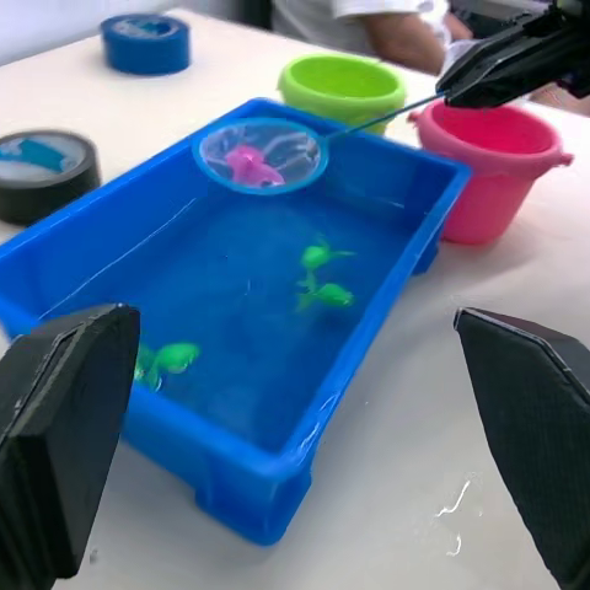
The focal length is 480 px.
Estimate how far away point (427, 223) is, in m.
0.284
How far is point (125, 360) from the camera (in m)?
0.093
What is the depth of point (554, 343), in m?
0.074
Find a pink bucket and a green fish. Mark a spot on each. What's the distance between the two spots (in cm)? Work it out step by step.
Pink bucket: pixel (500, 184), depth ≈ 37.2 cm
Green fish: pixel (331, 294), depth ≈ 32.5 cm
Offset in the image plane ≈ 16.1 cm
Depth offset = 37.2 - 32.5 = 4.7 cm
Total distance = √(offset in the image plane² + depth offset²) = √(16.1² + 4.7²) = 16.8 cm
